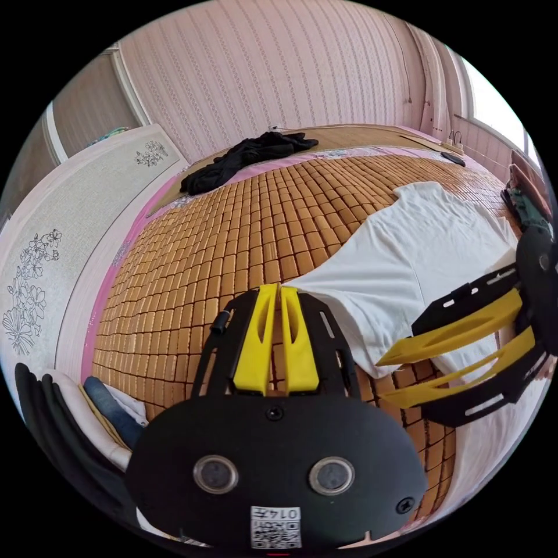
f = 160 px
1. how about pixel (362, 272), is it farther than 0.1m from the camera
yes
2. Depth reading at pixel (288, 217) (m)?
0.342m
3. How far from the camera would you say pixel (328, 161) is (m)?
0.497m
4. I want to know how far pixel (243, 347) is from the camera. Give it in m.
0.074m
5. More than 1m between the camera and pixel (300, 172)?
no
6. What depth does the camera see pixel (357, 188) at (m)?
0.345m
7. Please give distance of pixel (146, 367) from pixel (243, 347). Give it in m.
0.306m
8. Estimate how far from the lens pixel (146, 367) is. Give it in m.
0.219m
